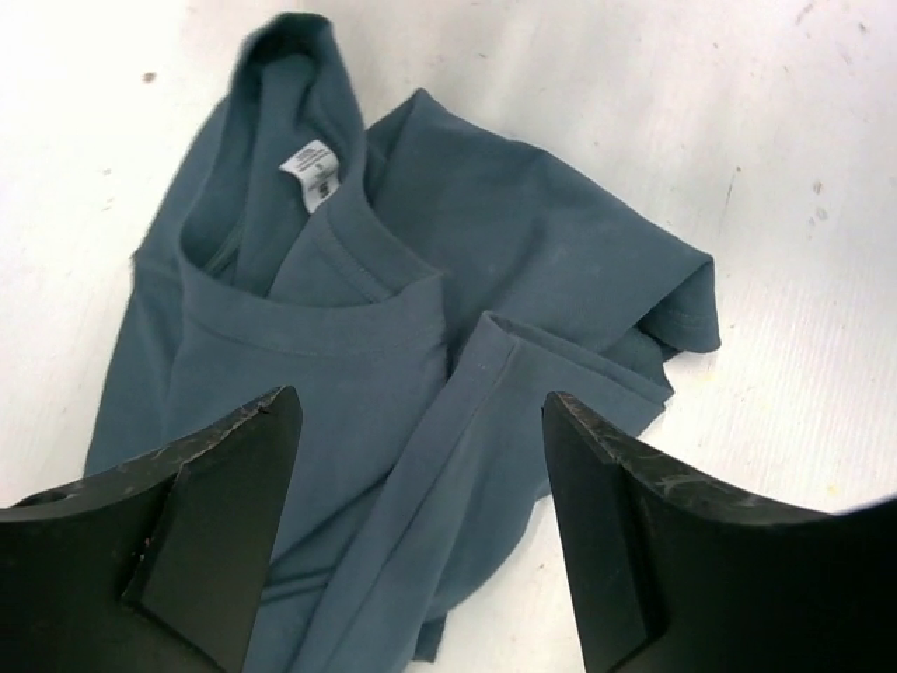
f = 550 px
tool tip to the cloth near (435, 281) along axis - 0.097m
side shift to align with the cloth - right 0.003m
